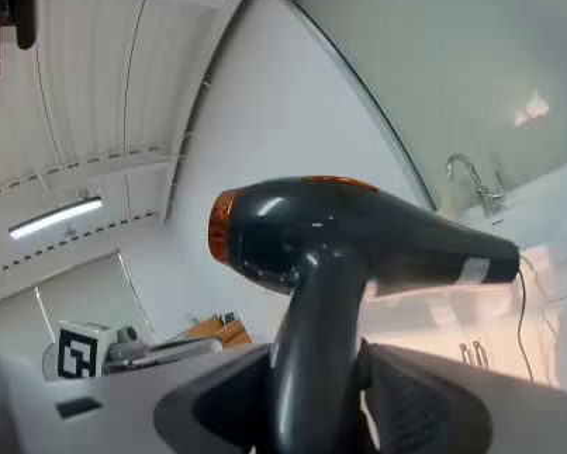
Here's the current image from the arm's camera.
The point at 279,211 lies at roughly 0.11 m from the camera.
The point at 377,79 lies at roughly 0.92 m from the camera.
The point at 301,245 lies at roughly 0.11 m from the camera.
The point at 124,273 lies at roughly 3.43 m from the camera.
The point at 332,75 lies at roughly 0.95 m from the camera.
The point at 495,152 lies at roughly 0.60 m from the camera.
